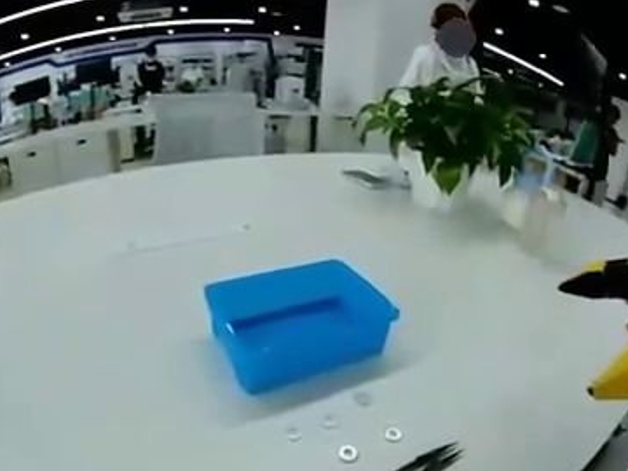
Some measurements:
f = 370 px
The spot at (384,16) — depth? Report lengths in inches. 100.0 in.
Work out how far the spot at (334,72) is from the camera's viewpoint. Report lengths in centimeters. 321.6 cm.
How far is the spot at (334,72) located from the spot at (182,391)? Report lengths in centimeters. 337.8 cm.
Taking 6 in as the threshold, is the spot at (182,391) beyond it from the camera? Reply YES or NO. YES.
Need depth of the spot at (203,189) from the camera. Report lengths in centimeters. 85.4 cm.
